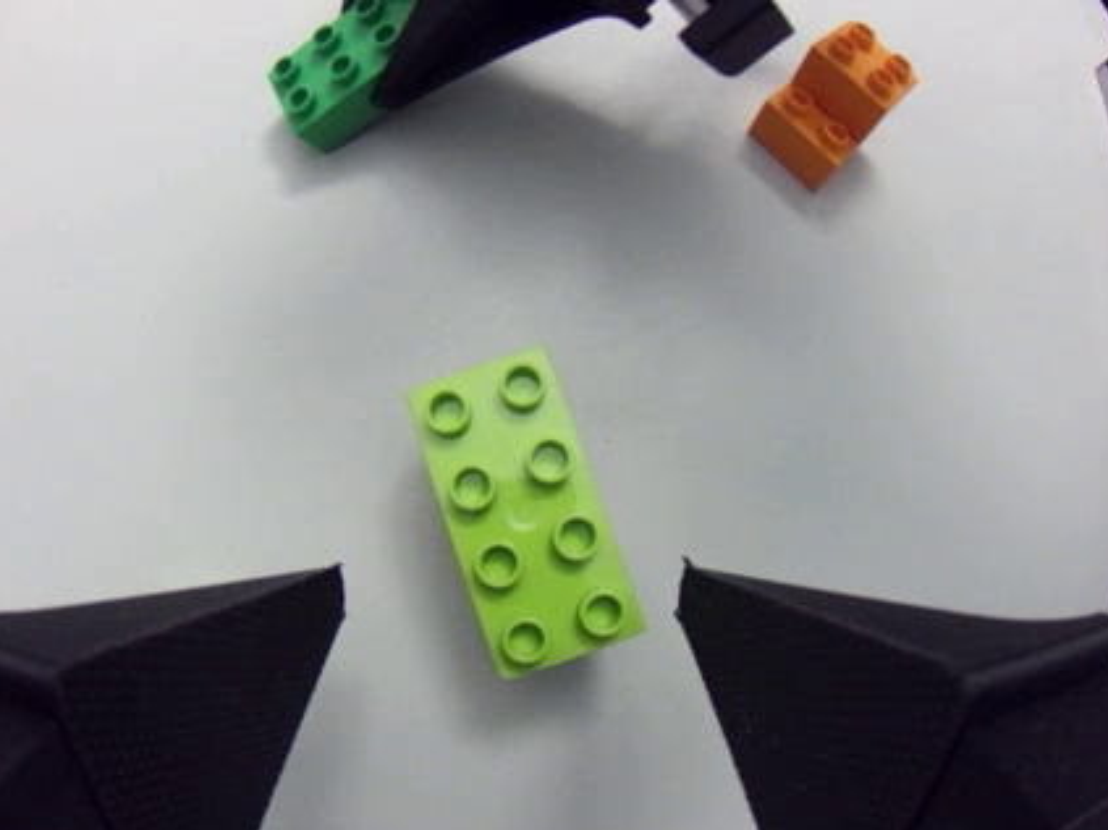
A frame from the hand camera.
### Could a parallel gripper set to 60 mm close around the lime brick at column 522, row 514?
yes

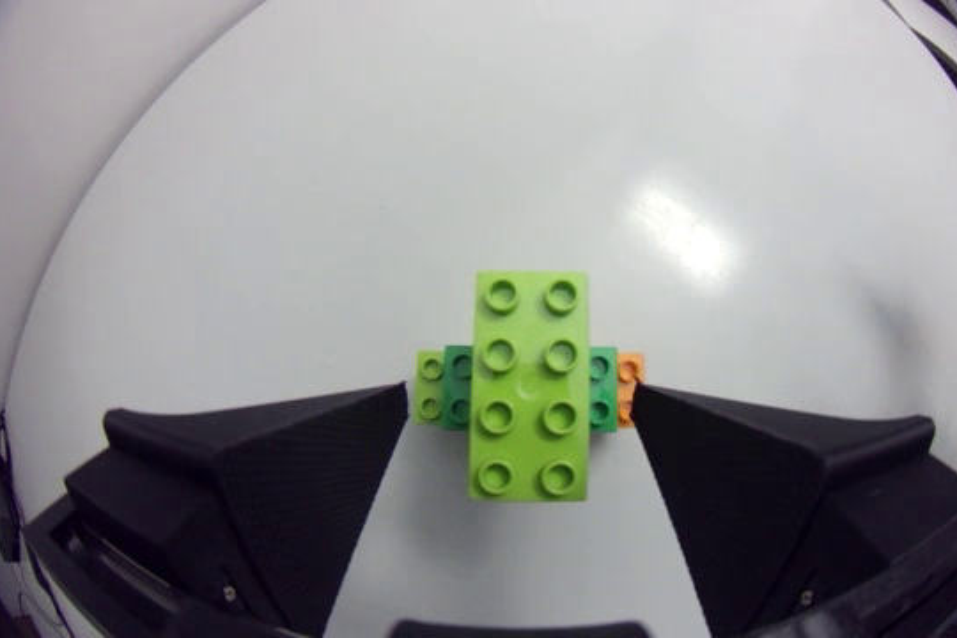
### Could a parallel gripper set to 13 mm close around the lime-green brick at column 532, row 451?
no

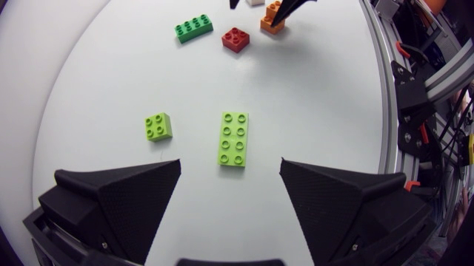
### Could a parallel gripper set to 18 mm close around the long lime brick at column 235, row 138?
no

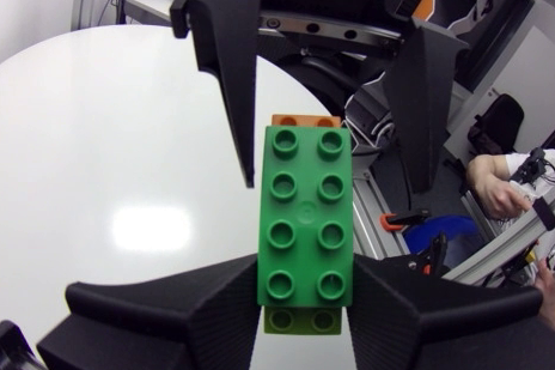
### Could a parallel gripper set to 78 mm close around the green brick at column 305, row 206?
yes

